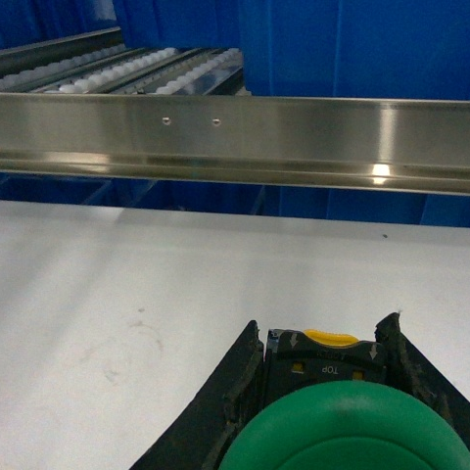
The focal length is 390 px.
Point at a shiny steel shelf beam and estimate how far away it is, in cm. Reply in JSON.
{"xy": [452, 147], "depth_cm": 39.8}
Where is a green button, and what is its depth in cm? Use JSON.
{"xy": [347, 425], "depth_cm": 6.3}
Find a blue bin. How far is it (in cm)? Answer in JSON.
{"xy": [431, 49], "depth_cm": 37.0}
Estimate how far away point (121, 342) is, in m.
0.400
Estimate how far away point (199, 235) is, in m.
0.514
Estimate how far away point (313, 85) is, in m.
0.405
